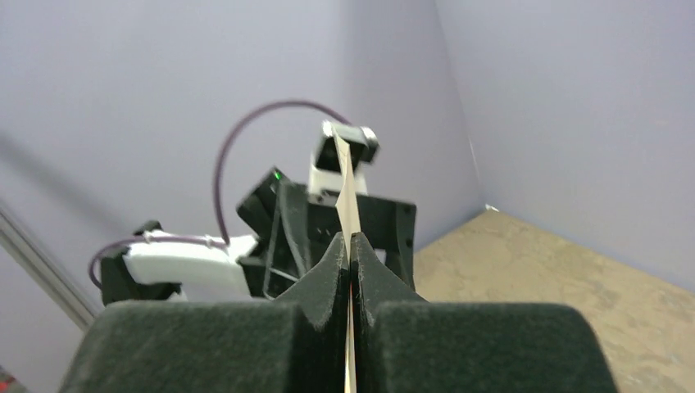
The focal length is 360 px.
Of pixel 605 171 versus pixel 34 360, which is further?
pixel 34 360

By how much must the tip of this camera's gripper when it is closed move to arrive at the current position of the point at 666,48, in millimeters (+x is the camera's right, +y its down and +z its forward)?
(434, -238, 339)

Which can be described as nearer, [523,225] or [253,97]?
[253,97]

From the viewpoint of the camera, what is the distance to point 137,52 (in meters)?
0.695

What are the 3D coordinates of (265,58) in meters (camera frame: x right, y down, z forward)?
(-0.193, -0.313, 0.775)

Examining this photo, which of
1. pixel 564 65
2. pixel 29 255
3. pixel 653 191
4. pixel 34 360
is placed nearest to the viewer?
pixel 653 191

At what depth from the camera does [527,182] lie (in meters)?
0.870

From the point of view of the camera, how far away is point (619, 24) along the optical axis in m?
0.525

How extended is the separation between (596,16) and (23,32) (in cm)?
97.4

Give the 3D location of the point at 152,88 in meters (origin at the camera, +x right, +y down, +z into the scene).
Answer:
(-0.413, -0.232, 0.720)

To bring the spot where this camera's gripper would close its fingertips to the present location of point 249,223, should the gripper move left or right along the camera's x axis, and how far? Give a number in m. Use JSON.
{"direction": "left", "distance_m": 0.120}

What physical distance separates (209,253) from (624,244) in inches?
29.84

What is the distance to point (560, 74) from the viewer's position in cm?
65.4

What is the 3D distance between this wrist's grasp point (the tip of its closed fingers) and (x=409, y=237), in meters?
0.184

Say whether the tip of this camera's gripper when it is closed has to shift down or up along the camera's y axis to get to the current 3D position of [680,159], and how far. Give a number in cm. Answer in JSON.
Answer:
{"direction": "up", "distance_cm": 9.0}

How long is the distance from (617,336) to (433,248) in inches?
18.53

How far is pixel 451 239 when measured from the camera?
3.285 feet

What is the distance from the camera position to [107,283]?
484mm

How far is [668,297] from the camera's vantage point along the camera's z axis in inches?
24.17

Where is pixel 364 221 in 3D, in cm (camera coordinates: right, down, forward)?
(0.9, 1.9, 33.1)

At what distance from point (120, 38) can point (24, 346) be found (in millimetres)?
704

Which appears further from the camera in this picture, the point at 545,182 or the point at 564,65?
the point at 545,182

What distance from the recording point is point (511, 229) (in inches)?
36.80

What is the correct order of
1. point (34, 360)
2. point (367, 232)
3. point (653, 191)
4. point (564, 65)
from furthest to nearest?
point (34, 360)
point (564, 65)
point (653, 191)
point (367, 232)

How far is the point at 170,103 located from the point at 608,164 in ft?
2.849

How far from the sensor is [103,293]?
49.2 cm

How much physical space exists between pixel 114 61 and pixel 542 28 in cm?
81.4
